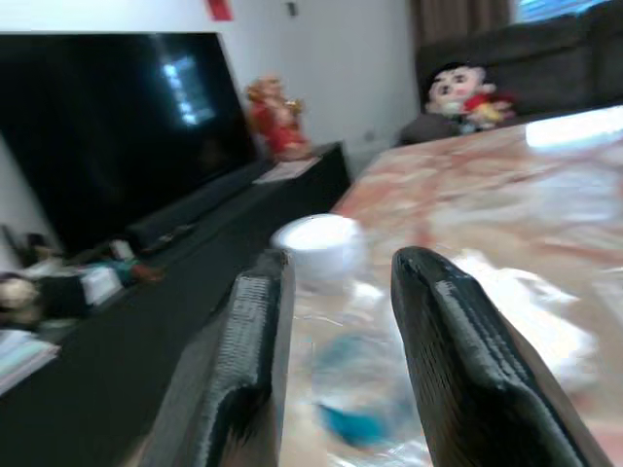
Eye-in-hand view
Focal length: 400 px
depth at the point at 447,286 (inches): 2.8
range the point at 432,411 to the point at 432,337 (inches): 0.6
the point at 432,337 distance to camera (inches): 2.8
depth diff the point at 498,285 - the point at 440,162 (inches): -18.2
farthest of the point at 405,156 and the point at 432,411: point at 405,156
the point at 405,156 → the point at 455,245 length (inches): 18.4
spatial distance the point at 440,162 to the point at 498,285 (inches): 19.8
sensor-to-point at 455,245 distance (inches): 16.6
